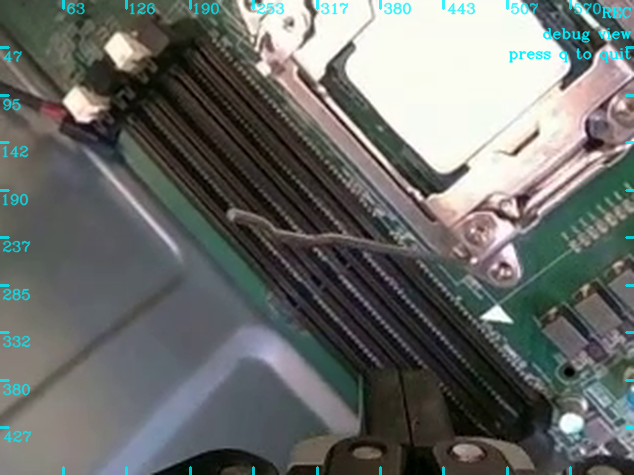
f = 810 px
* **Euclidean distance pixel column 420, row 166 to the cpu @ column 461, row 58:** 3 cm.
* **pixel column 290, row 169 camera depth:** 22 cm.
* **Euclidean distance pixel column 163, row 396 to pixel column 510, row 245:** 9 cm.
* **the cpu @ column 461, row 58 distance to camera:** 18 cm.
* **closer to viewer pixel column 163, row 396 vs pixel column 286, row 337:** Pixel column 163, row 396.
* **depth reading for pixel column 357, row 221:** 21 cm.
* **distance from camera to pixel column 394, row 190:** 21 cm.
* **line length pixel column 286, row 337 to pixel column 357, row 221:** 5 cm.
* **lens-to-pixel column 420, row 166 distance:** 20 cm.
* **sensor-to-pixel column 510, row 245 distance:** 20 cm.
